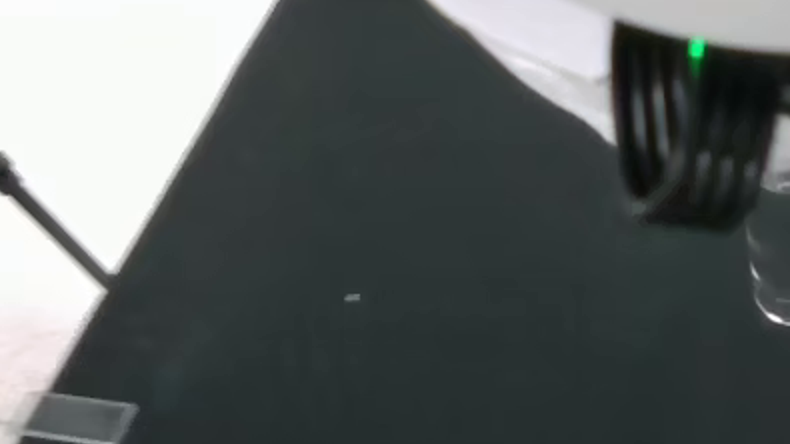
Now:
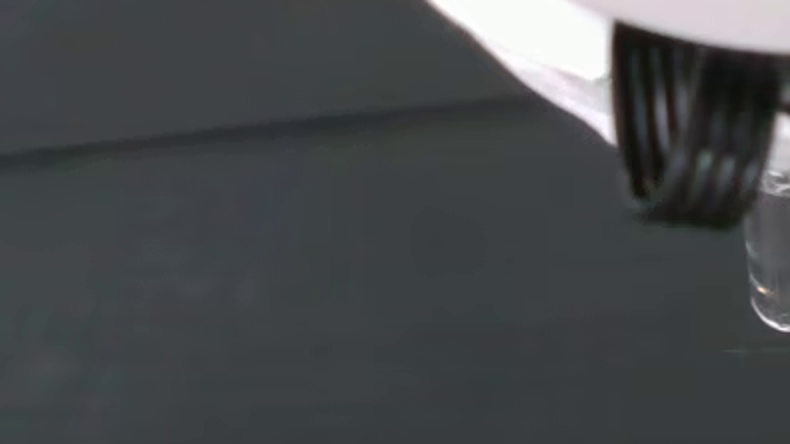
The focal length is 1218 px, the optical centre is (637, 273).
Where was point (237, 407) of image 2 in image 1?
out of view
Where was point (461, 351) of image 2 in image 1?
out of view
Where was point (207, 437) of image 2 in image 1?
out of view
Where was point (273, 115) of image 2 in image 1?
out of view
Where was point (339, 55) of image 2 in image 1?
out of view
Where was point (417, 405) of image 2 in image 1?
out of view
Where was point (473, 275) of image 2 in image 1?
out of view
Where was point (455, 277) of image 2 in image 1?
out of view
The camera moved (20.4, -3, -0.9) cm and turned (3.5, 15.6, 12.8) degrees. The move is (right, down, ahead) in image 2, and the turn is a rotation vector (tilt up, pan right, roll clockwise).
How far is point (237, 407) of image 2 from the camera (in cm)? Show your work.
Match in image 1: out of view, so can't triangulate
Depth by eye ≈ 45.0 cm
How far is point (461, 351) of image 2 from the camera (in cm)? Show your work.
Match in image 1: out of view, so can't triangulate
Depth by eye ≈ 45.8 cm
